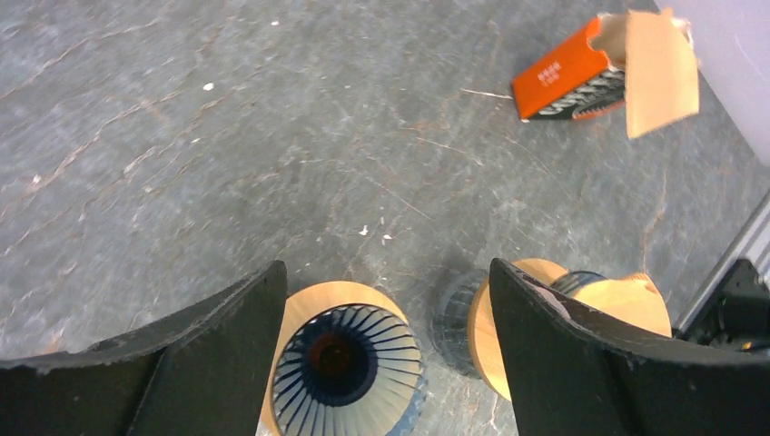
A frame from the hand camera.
Relative to where the hand is now, is the orange filter box located at column 624, row 61 left or right? Tell me briefly.
I'd say right.

